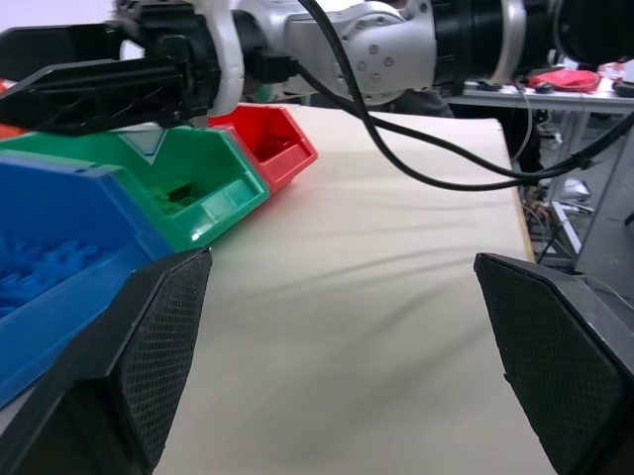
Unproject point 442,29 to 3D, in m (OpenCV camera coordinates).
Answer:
(0.072, -0.120, 0.221)

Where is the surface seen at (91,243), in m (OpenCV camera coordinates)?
(-0.137, 0.003, 0.238)

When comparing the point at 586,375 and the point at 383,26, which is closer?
the point at 586,375

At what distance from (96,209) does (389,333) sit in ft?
0.605

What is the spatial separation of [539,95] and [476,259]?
4.881 feet

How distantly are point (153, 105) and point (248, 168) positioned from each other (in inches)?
6.20

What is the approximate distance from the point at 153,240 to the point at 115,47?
0.342ft

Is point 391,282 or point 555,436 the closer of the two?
point 555,436

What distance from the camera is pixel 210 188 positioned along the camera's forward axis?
35.0 cm

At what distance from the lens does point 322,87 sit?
0.762 feet

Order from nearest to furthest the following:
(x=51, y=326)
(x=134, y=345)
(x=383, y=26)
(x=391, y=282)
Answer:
(x=134, y=345), (x=51, y=326), (x=383, y=26), (x=391, y=282)

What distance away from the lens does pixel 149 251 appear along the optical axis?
0.220 m

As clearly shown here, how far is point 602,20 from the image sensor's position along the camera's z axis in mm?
198

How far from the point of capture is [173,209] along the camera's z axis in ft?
0.930

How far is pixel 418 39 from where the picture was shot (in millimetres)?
223

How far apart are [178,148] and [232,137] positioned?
0.052 m

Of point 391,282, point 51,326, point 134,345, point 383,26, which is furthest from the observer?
point 391,282

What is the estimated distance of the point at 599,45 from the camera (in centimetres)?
20.4

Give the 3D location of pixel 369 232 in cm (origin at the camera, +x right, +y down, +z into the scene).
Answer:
(4.6, -0.6, 33.8)

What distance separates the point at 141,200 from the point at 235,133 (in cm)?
13.4

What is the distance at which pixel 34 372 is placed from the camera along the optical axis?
0.162 meters

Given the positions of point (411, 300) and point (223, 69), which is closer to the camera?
point (223, 69)

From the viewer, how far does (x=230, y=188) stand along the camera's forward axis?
11.92 inches
